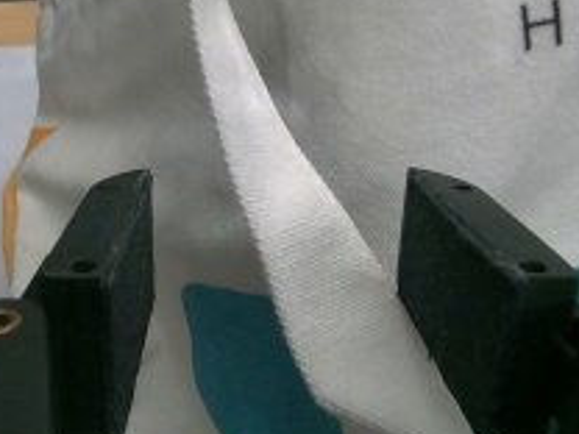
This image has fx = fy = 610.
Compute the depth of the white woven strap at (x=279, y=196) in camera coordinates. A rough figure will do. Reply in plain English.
In this image, the depth of the white woven strap at (x=279, y=196) is roughly 10 cm.

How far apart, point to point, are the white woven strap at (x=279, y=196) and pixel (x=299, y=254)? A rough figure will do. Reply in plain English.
The distance of the white woven strap at (x=279, y=196) from pixel (x=299, y=254) is about 1 cm.

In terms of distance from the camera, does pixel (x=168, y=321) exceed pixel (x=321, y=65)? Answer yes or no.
Yes.

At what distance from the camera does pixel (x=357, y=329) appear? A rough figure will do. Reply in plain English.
The camera is separated from pixel (x=357, y=329) by 10 cm.

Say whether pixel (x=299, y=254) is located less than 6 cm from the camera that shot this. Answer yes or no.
No.

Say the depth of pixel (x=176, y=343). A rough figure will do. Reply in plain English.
Seen from the camera, pixel (x=176, y=343) lies at a depth of 19 cm.

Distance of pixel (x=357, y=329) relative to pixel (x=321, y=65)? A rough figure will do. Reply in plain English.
Pixel (x=357, y=329) lies at a distance from pixel (x=321, y=65) of about 6 cm.

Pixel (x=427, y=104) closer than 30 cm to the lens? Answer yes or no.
Yes.

